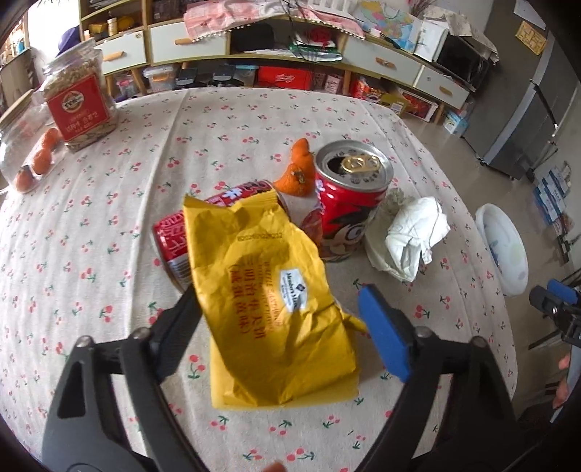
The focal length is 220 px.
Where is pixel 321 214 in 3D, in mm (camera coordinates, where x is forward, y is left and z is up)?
(129, -23, 9)

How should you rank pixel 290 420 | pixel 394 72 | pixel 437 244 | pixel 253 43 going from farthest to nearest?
pixel 394 72
pixel 253 43
pixel 437 244
pixel 290 420

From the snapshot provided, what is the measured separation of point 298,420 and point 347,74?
1.292m

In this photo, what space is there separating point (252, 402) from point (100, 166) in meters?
0.274

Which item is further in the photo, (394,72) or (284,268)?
(394,72)

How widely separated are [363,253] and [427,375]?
0.142m

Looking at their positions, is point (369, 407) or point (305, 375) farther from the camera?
point (369, 407)

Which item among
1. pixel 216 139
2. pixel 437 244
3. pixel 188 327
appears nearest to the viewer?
pixel 188 327

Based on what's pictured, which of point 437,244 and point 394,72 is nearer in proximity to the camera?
point 437,244

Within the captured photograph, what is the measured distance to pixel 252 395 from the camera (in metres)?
0.081

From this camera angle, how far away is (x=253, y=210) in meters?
0.120

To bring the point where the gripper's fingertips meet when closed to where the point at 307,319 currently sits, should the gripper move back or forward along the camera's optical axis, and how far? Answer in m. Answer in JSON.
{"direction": "back", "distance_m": 0.029}

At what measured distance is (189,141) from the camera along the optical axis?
226 millimetres

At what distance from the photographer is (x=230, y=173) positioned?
210 mm

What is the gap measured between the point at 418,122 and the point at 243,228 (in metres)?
1.468

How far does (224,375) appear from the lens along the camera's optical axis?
0.296 ft

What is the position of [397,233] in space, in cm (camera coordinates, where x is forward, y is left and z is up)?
(14.4, -8.2, -0.3)

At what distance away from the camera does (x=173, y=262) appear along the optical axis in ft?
0.371

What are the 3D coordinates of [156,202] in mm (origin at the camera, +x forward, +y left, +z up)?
(177, 111, 24)

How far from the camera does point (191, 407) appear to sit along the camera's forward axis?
0.102 m

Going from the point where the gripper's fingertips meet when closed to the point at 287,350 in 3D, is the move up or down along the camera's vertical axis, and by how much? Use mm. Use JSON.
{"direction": "down", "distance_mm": 24}

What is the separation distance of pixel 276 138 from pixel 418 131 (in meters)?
1.203

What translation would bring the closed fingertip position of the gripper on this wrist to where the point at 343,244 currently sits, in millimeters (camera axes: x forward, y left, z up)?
(14, -41, 24)

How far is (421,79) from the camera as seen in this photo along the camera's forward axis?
34.22 inches

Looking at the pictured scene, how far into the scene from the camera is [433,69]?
792 mm

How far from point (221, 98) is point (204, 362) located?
1.078 feet

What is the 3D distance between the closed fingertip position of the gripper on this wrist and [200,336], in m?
0.066
